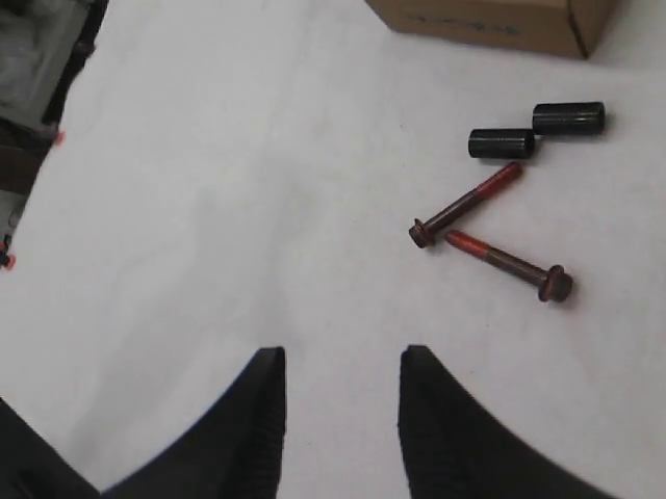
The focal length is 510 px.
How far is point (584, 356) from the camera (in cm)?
25.6
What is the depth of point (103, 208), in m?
0.561
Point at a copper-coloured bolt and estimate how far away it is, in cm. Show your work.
Position in the image: (424, 233)
Opposite edges: (413, 238), (520, 175)
Apparent span = sqrt((520 - 413)**2 + (238 - 175)**2) = 124 px
Physical span ~ 7.2 cm
Distance from the camera = focal length * physical span / apparent span = 510 * 7.2 / 124 = 29.6 cm
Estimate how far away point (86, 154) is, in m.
0.618
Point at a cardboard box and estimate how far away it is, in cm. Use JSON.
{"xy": [554, 26], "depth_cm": 27.8}
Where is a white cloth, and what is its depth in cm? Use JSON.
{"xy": [251, 160], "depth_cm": 44.4}
